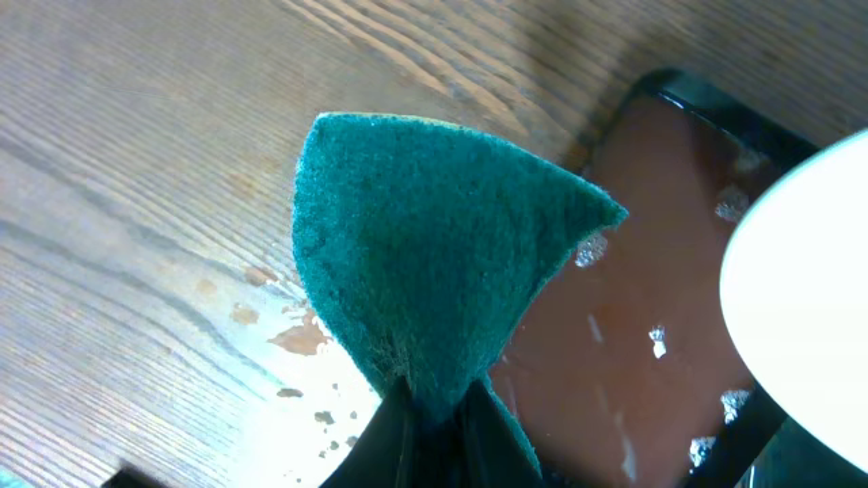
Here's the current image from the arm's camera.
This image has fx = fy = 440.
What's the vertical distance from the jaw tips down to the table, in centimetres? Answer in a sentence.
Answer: The tool tip's height over the table is 21.8cm.
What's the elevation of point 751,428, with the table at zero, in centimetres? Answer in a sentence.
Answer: Measured up from the table, point 751,428 is at 2.0cm.
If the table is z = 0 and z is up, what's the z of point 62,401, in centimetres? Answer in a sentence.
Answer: Point 62,401 is 0.0cm above the table.
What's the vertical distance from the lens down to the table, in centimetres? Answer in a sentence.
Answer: The camera is 30.9cm above the table.
